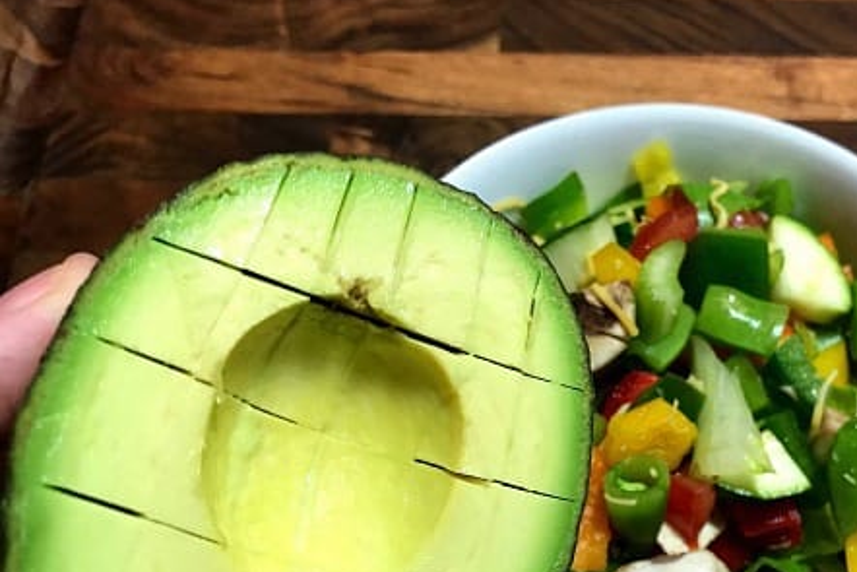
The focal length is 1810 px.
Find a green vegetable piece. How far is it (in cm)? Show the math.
Pixel: (724, 423)
Edges: (702, 338), (739, 481)
Size in pixels = sqrt((739 - 702)**2 + (481 - 338)**2) = 148 px
Real size ~ 3.4 cm
Depth = focal length * real size / size in pixels = 1810 * 3.4 / 148 = 41.6 cm
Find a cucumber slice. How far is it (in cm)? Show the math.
Pixel: (807, 272)
Edges: (776, 216), (832, 318)
Size in pixels = sqrt((832 - 776)**2 + (318 - 216)**2) = 116 px
Real size ~ 2.8 cm
Depth = focal length * real size / size in pixels = 1810 * 2.8 / 116 = 43.7 cm
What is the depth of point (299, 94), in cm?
50.5
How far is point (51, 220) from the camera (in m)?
0.484
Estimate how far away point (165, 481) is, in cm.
30.7
